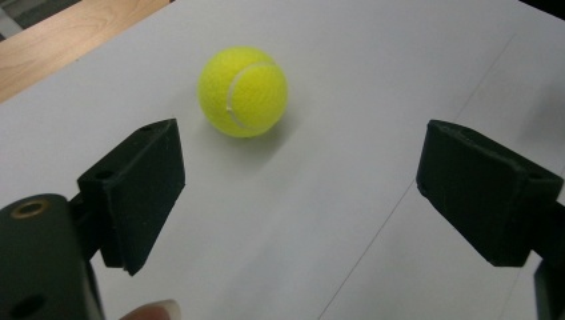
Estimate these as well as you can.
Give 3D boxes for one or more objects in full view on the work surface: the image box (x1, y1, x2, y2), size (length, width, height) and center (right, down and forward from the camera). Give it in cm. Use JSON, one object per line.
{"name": "yellow tennis ball", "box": [199, 47, 288, 137], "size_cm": [5.9, 4.8, 6.4], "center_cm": [-2.8, -4.0, 21.5]}

